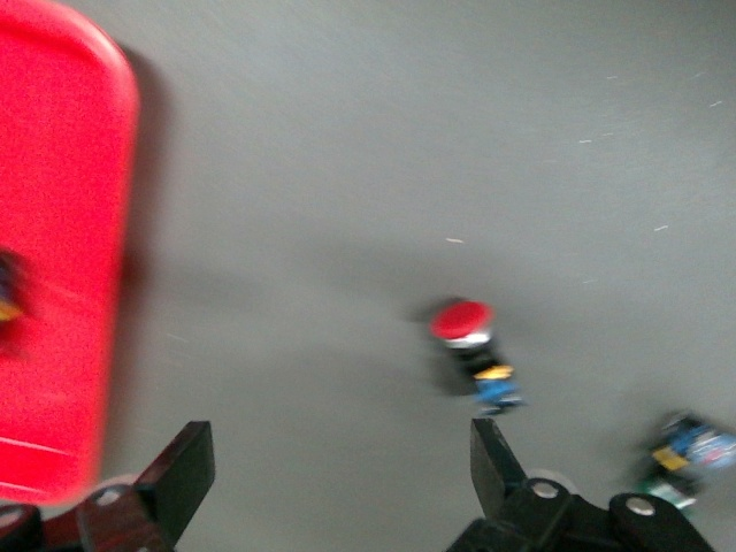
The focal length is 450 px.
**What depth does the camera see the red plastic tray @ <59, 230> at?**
293 millimeters.

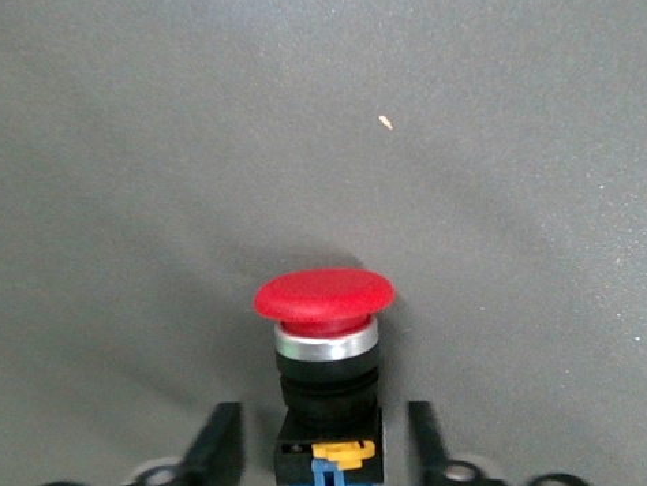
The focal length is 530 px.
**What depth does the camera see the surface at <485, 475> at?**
111 millimeters.

